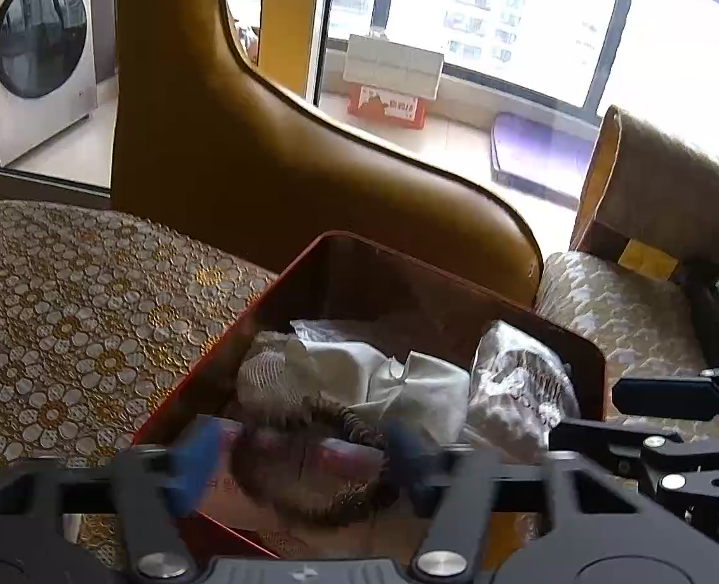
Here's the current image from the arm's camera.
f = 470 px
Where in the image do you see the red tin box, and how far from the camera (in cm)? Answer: (347, 247), 27.9 cm
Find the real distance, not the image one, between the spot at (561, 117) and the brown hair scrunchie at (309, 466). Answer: Around 235.0 cm.
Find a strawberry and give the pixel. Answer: I can't tell, because I don't see any strawberry.
